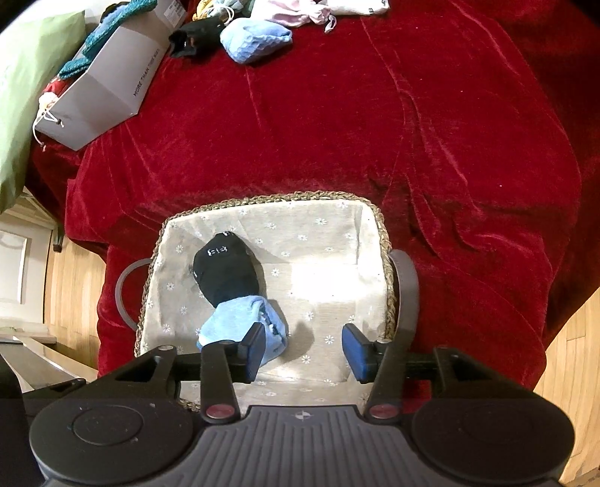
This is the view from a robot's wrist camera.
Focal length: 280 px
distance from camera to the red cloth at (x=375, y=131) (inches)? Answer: That's 8.4 inches.
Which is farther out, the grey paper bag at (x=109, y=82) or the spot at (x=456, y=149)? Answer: My answer is the grey paper bag at (x=109, y=82).
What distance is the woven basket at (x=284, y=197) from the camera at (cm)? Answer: Maybe 24.1 centimetres.
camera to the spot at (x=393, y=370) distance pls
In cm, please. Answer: About 7.2 centimetres from the camera.
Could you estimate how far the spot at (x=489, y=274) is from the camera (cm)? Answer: Its depth is about 18.4 centimetres.
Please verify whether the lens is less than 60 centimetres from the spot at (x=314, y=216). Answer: yes
